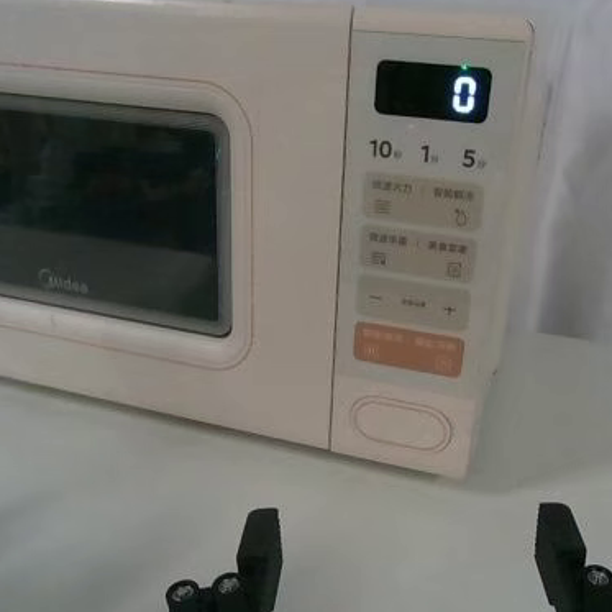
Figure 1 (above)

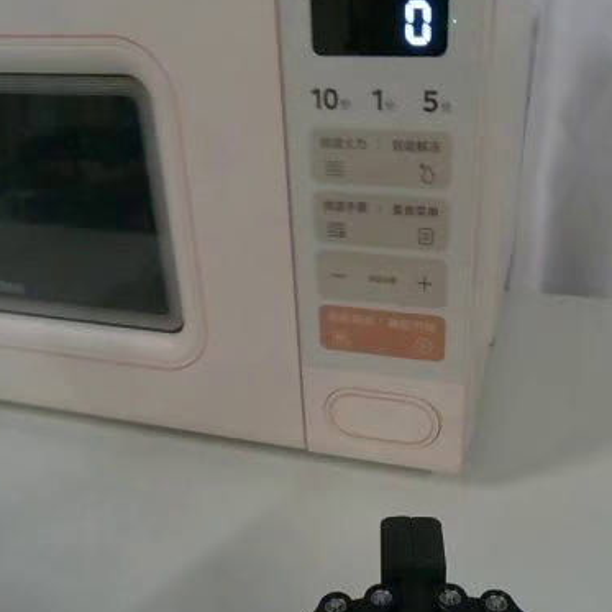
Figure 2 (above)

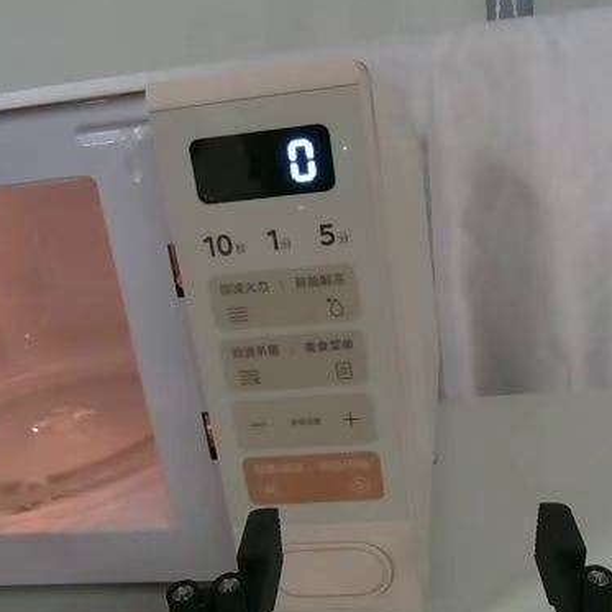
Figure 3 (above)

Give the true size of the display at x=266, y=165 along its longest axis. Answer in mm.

52

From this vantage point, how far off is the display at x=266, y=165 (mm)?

235

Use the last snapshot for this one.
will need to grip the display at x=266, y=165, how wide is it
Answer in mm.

23

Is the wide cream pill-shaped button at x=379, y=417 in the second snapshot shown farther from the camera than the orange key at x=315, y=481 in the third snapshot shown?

yes

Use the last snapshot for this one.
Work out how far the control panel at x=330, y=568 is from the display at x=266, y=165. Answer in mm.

175

